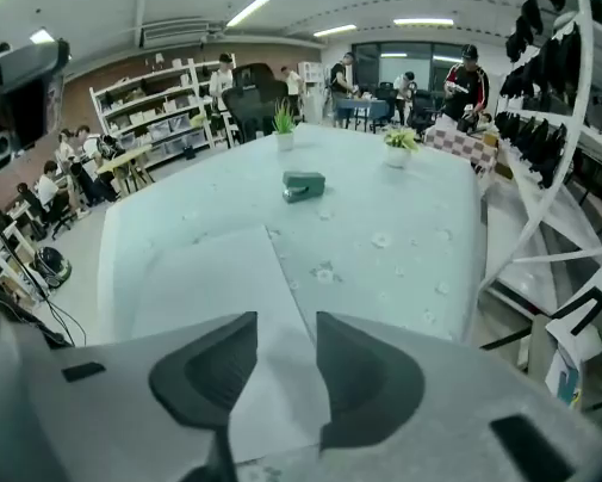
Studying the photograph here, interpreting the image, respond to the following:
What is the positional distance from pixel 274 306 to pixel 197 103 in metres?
4.69

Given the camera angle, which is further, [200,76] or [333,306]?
[200,76]

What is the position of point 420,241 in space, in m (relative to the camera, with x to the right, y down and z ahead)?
(0.143, 0.003, 0.197)

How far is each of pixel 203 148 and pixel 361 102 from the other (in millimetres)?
3597

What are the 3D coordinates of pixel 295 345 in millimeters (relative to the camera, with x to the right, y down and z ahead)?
(-3, 81, 129)

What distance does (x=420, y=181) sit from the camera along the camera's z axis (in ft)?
0.98

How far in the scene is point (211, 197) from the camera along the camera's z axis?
29.4 centimetres

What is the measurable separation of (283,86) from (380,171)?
1229mm

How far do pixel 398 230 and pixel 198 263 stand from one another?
24.5 centimetres

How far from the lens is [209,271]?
0.590ft

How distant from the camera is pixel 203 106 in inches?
117.77

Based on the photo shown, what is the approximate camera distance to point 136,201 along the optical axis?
31.8 centimetres

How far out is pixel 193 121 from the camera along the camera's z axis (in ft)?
9.75

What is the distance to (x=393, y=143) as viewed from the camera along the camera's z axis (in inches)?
12.13

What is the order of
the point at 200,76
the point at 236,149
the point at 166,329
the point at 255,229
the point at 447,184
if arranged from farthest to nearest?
the point at 200,76 > the point at 236,149 > the point at 447,184 > the point at 255,229 > the point at 166,329

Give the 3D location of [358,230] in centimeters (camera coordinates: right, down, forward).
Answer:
(7.1, -1.2, 21.7)

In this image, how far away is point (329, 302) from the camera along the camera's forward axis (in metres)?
0.15

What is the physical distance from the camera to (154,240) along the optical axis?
217 mm

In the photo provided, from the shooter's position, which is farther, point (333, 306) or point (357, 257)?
point (357, 257)

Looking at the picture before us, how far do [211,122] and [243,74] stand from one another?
3308 millimetres

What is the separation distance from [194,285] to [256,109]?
147.2 cm

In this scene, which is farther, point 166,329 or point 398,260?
point 398,260

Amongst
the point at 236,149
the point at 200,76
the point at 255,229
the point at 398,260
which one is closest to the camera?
the point at 398,260
